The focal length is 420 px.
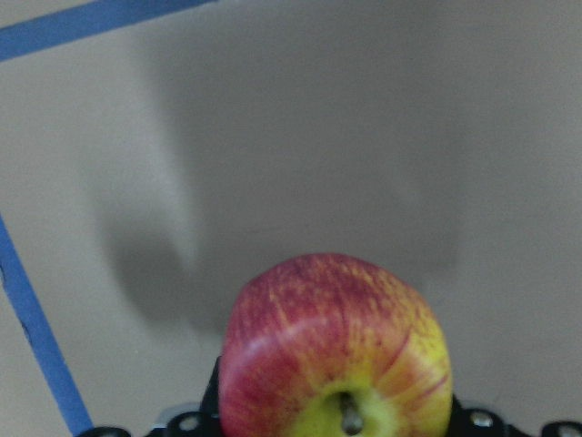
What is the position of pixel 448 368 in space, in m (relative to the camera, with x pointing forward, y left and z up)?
(0.114, -0.042, -0.041)

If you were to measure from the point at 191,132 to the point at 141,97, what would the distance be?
0.065ft

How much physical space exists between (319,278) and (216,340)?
6.4 cm

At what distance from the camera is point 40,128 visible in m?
0.143

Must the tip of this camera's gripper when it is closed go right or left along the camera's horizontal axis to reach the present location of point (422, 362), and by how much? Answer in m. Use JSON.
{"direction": "right", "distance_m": 0.021}

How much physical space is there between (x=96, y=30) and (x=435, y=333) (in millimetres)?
140

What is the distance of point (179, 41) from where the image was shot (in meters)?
0.140

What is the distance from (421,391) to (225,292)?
0.081 metres

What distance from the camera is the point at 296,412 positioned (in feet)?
0.355

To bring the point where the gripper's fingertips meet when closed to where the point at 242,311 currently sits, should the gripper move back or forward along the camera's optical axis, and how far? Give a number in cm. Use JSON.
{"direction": "back", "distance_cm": 3.7}

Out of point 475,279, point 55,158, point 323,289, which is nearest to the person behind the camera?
point 323,289

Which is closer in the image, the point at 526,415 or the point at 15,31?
the point at 15,31

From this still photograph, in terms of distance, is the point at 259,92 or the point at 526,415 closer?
the point at 259,92

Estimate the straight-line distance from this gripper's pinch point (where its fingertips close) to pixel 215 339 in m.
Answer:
0.044

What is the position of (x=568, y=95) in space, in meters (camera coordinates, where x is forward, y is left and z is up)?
(0.153, -0.100, 0.045)

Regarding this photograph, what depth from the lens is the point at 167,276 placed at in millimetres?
158

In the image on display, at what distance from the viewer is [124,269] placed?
0.511ft

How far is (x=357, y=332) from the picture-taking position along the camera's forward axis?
108 millimetres

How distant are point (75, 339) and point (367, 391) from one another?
0.115m

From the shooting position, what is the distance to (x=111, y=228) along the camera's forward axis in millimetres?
152

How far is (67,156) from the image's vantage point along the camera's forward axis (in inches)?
5.72

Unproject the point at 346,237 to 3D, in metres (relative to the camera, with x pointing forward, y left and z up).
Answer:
(0.159, -0.019, -0.007)

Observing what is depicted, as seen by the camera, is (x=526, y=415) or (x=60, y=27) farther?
(x=526, y=415)

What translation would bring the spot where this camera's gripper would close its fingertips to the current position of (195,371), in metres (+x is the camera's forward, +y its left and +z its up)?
(0.006, 0.051, -0.002)

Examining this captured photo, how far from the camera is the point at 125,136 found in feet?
0.477

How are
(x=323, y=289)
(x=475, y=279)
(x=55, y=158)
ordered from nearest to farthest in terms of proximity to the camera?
(x=323, y=289)
(x=55, y=158)
(x=475, y=279)

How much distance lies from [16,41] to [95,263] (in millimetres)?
78
